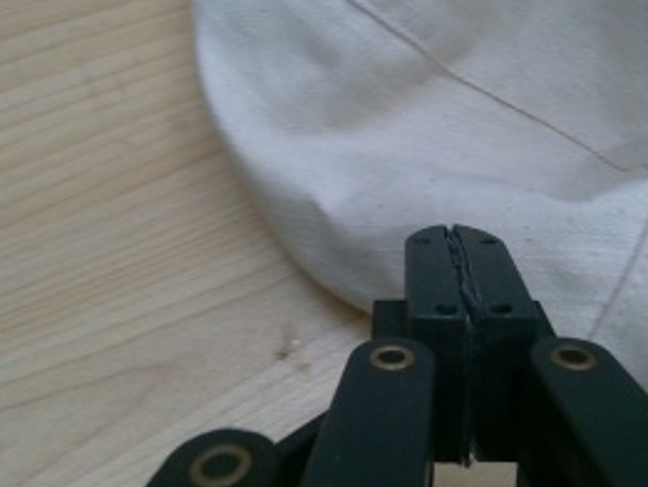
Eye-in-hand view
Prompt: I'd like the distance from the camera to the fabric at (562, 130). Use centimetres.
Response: Around 15.6 cm.

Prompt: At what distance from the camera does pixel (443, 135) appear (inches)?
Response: 6.2 in from the camera.

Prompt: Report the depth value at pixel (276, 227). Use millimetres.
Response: Estimated at 147 mm.

